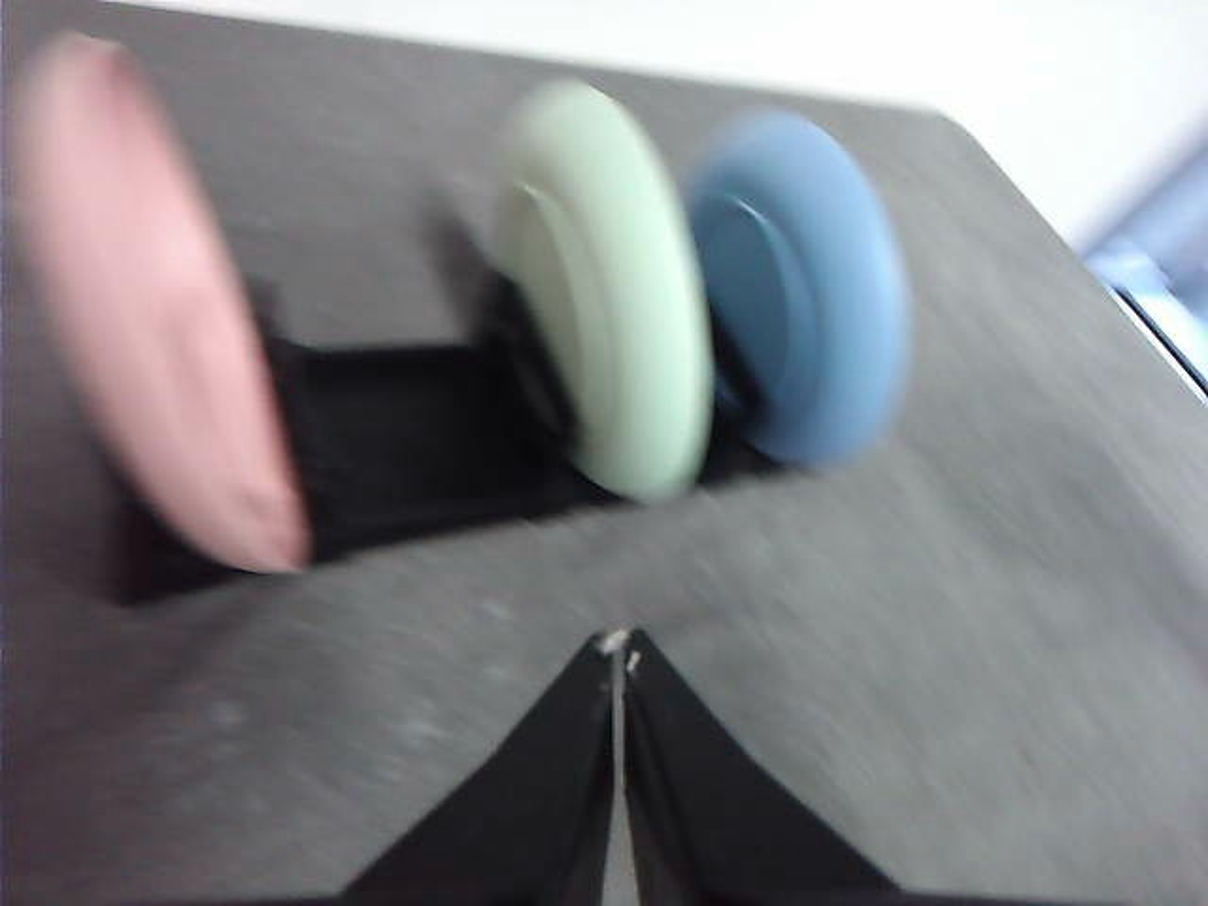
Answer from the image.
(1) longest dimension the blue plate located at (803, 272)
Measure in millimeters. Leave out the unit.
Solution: 185
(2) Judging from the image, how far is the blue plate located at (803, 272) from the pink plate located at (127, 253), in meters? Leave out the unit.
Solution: 0.274
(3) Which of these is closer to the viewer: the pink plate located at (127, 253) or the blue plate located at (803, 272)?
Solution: pink plate
